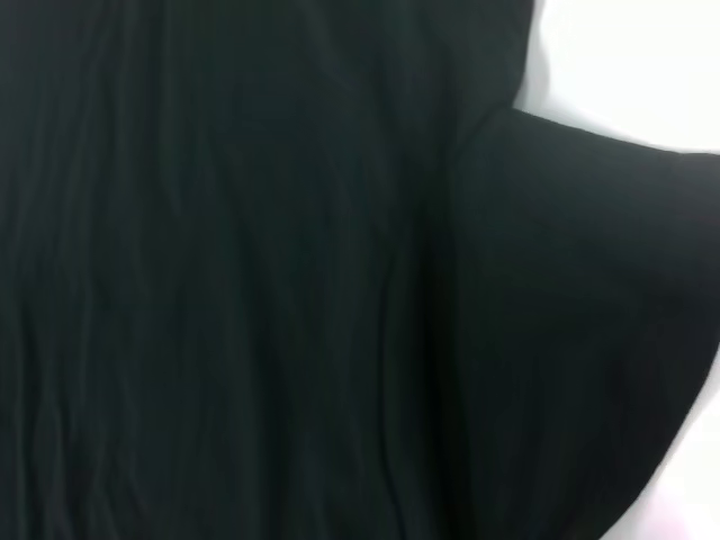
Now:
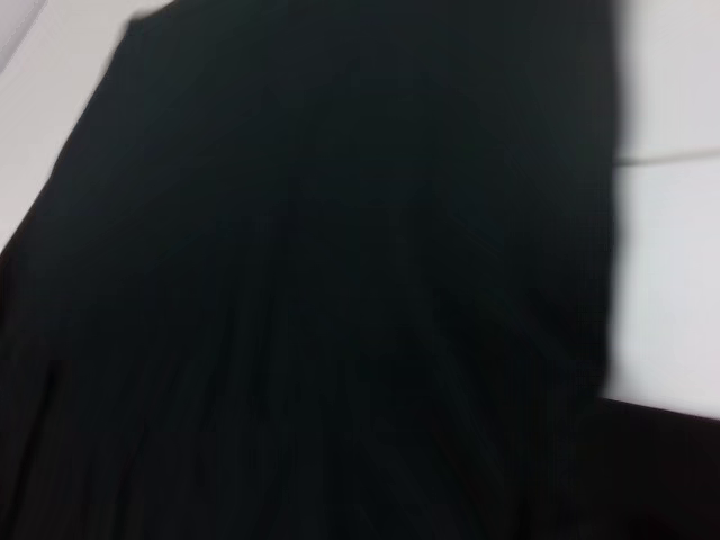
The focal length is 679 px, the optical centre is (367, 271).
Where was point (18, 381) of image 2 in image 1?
out of view
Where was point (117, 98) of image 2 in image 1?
out of view
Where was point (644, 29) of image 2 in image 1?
out of view
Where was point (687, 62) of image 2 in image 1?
out of view
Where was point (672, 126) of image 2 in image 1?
out of view
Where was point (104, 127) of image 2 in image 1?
out of view
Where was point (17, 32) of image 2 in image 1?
out of view
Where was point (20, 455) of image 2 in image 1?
out of view
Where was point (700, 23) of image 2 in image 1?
out of view
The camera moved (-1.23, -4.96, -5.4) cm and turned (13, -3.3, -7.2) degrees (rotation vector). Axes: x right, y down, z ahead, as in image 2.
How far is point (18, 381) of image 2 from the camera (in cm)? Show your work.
In image 1: out of view, so can't triangulate
Estimated depth ≈ 50.6 cm
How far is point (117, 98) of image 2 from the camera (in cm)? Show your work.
In image 1: out of view, so can't triangulate
Estimated depth ≈ 68.7 cm
